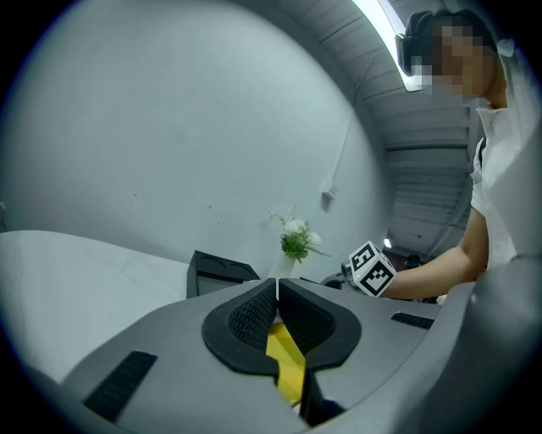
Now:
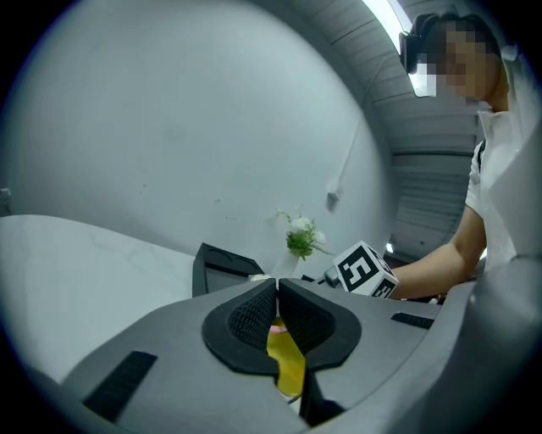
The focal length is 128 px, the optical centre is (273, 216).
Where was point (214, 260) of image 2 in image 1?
[207, 268]
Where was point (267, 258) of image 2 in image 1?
[261, 263]
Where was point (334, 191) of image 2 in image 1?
[328, 191]
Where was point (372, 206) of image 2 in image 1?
[367, 203]
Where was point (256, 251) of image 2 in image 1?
[250, 256]
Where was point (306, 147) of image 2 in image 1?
[298, 148]
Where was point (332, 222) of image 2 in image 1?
[327, 222]
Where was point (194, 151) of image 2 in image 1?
[183, 157]
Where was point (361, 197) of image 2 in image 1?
[355, 194]
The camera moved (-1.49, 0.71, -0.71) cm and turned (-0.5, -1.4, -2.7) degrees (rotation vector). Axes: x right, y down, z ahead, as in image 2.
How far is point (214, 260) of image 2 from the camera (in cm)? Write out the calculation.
Same point in image 1: (207, 268)
Lens distortion: too large to triangulate
Estimated depth ≈ 30.8 cm
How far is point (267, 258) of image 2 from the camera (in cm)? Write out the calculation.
Same point in image 1: (261, 263)
Lens distortion: small
Corrected for the turn = (261, 263) rotated by (0.5, 1.4, 2.7) degrees = (262, 261)
Parallax in x = 262 − 267 = -5 px, too small to triangulate
Estimated depth ≈ 57.5 cm
